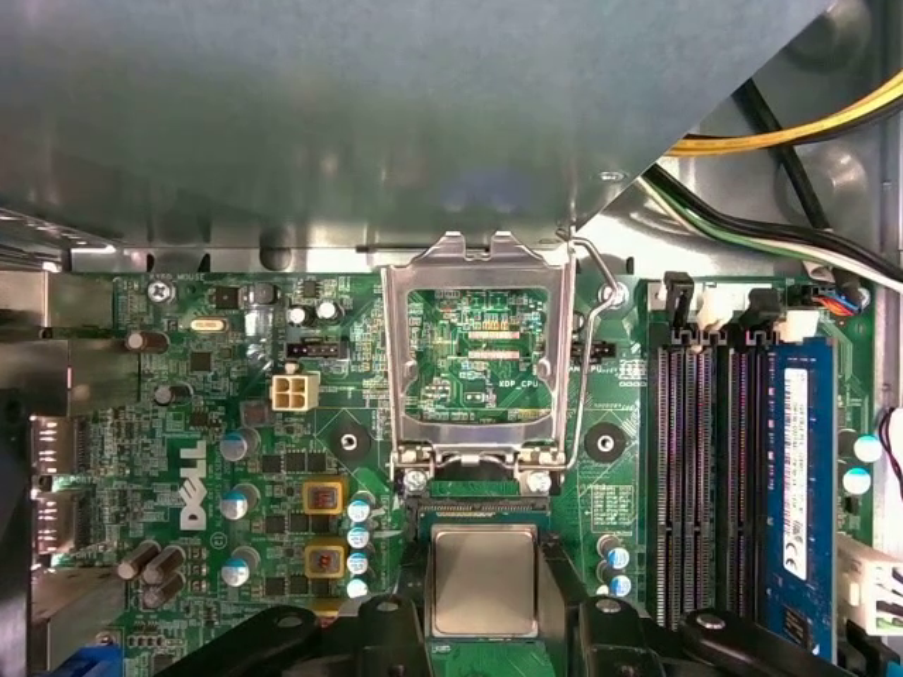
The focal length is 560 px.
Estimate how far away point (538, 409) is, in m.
0.17
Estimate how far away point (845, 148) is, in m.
0.17
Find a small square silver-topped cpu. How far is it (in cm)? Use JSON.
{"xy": [484, 564], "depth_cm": 15.6}
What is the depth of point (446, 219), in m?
0.13
